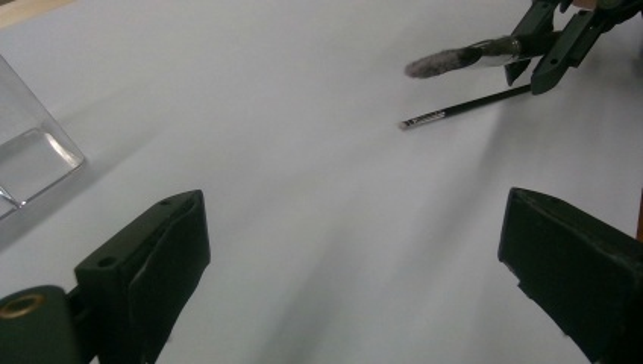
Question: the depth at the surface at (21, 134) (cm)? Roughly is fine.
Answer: about 17 centimetres

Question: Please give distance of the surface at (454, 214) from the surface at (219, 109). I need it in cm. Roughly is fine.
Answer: about 18 centimetres

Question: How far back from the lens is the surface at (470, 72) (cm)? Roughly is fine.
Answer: about 28 centimetres

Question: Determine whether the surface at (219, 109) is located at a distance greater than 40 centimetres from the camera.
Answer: no

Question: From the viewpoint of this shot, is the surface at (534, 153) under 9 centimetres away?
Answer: no

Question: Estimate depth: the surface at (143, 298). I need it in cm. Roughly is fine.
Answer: about 6 centimetres

